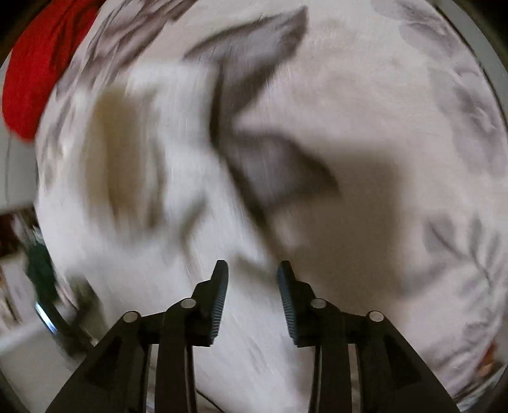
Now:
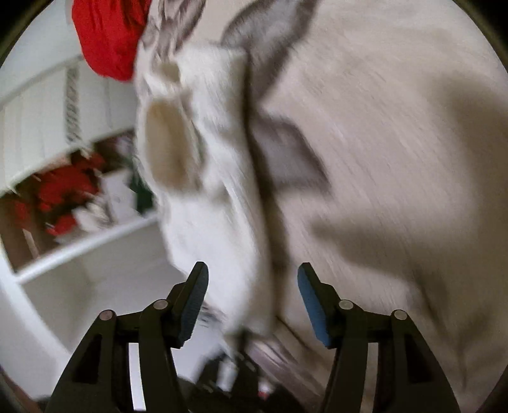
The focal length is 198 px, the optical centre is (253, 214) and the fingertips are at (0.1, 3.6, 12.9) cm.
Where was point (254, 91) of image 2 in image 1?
[227, 108]
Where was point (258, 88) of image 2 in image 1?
[234, 105]
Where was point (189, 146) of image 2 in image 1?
[142, 166]
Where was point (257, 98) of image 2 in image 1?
[232, 115]
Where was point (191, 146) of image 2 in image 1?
[145, 167]
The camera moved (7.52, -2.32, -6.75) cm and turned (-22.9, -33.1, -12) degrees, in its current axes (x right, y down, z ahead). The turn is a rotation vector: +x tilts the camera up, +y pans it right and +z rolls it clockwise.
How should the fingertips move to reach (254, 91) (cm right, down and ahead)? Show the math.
Same point in image 1: (227, 108)
Lens distortion: noticeable, but triangulation still works here
Corrected for the turn = (227, 108) rotated by (22.9, 33.1, 12) degrees = (418, -59)
Disparity in x = 418 − 254 = 164 px
Pixels from centre = 418 − 253 = 165 px
Depth = (focal length × move right − pixels from centre × move ahead) ÷ disparity = (198 × 7.52 − 165 × (-6.75)) ÷ 164 = (1488.96 − (-1113.75)) ÷ 164 = 2602.71 ÷ 164 = 15.9 cm
Right of the camera ≈ 0.1 cm
Down from the camera ≈ -11.5 cm
Offset = (right, down, depth) − fingertips = (0.1, -11.5, 15.9) − (0.1, 3.6, 12.9) = (0.0, -15.1, 3.0) cm
Between the fingers? no
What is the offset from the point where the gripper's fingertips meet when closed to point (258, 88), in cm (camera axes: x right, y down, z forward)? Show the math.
Same point in image 1: (234, 105)
Lens distortion: noticeable, but triangulation still works here
Corrected for the turn = (234, 105) rotated by (22.9, 33.1, 12) degrees = (436, -71)
Disparity in x = 436 − 258 = 178 px
Pixels from centre = 436 − 253 = 183 px
Depth = (focal length × move right − pixels from centre × move ahead) ÷ disparity = (198 × 7.52 − 183 × (-6.75)) ÷ 178 = (1488.96 − (-1235.25)) ÷ 178 = 2724.21 ÷ 178 = 15.3 cm
Right of the camera ≈ 0.5 cm
Down from the camera ≈ -11.4 cm
Offset = (right, down, depth) − fingertips = (0.5, -11.4, 15.3) − (0.1, 3.6, 12.9) = (0.4, -15.0, 2.4) cm
Between the fingers? no
